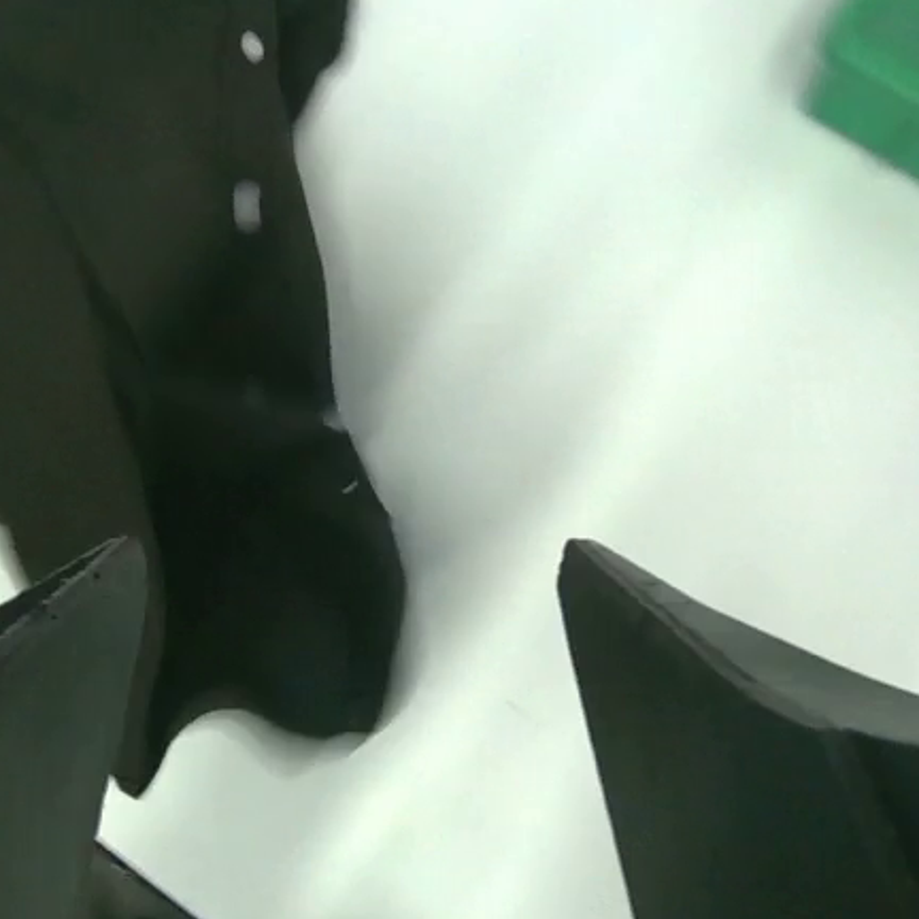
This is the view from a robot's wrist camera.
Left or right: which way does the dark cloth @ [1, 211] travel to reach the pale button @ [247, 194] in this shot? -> Right.
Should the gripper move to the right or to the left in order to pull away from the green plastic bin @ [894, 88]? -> Left.
